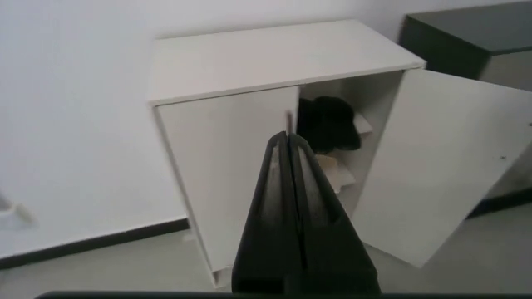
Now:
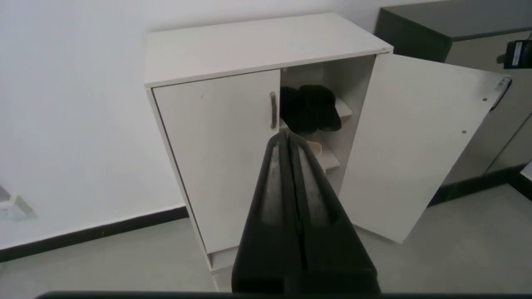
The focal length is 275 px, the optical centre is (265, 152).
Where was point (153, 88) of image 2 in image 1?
[157, 106]
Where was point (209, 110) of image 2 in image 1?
[218, 129]
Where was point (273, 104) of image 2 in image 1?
[289, 122]
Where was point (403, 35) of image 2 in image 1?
[432, 46]
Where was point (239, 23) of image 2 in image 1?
[253, 31]
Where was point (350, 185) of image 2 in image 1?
[366, 205]
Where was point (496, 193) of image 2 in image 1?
[521, 213]
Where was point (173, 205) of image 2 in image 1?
[174, 217]
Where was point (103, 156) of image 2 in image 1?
[106, 166]
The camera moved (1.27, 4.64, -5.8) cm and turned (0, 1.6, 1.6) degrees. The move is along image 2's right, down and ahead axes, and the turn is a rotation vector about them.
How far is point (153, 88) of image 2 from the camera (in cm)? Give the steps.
In image 1: (157, 106)
Lens distortion: small
With the camera's turn undone = (157, 106) rotated by (0, -1.6, -1.6) degrees = (147, 109)
Shift in y = 109 − 88 = 21 px
Pixels from centre = 109 − 152 = -43 px
Depth = (focal length × move down − pixels from centre × move ahead) / shift = (275 × 4.64 − (-43) × (-5.8)) / 21 = (1276 − 249.4) / 21 = 1026.6 / 21 = 48.9 cm
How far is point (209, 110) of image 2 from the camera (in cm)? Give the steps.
In image 1: (218, 129)
Lens distortion: small
With the camera's turn undone = (218, 129) rotated by (0, -1.6, -1.6) degrees = (209, 130)
Shift in y = 130 − 110 = 20 px
Pixels from centre = 130 − 152 = -22 px
Depth = (focal length × move down − pixels from centre × move ahead) / shift = (275 × 4.64 − (-22) × (-5.8)) / 20 = (1276 − 127.6) / 20 = 1148.4 / 20 = 57.4 cm
